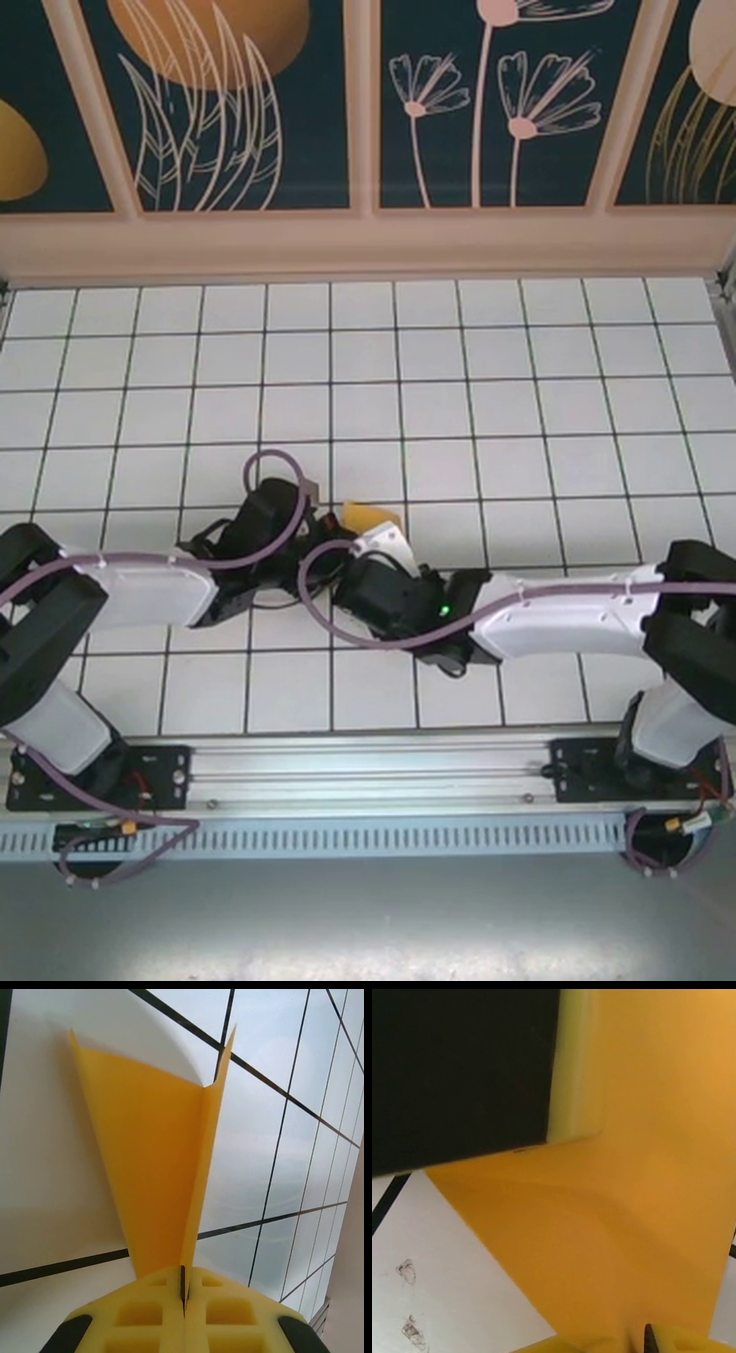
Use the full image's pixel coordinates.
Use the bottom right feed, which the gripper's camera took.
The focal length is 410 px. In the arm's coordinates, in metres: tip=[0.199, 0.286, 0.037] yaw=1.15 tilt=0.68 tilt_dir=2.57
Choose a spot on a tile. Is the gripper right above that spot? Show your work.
Tile: pixel (411, 1333)
Going straight down, the gripper lands at: (612, 1332)
Error right in the image ≈ -0.059 m
Error up in the image ≈ 0.001 m
Image right, in the arm's axes = (cos(yaw), sin(yaw)) = (cos(1.15), sin(1.15)) = (0.408, 0.913)
Image up, in the arm's axes = (-sin(yaw), cos(yaw)) = (-0.913, 0.408)
Move = error right × image right + error up × image up = -0.059 × (0.408, 0.913) + 0.001 × (-0.913, 0.408) = (-0.025, -0.053) m
Target = tip + move = (0.199, 0.286) + (-0.025, -0.053) = (0.174, 0.233) m
Distance to move = √((-0.025)² + (-0.053)²) = 0.059 m
Lined up (within 0.02 m)? 0.059 ≥ 0.02, so no
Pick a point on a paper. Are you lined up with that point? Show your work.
Paper: pixel (646, 1205)
Going straight down, the gripper lands at: (612, 1332)
Error right in the image ≈ 0.010 m
Error up in the image ≈ 0.037 m
Image right, in the arm's axes = (cos(yaw), sin(yaw)) = (cos(1.15), sin(1.15)) = (0.408, 0.913)
Image up, in the arm's axes = (-sin(yaw), cos(yaw)) = (-0.913, 0.408)
Move = error right × image right + error up × image up = 0.010 × (0.408, 0.913) + 0.037 × (-0.913, 0.408) = (-0.030, 0.024) m
Target = tip + move = (0.199, 0.286) + (-0.030, 0.024) = (0.169, 0.310) m
Distance to move = √((-0.030)² + 0.024²) = 0.038 m
Lined up (within 0.02 m)? 0.038 ≥ 0.02, so no
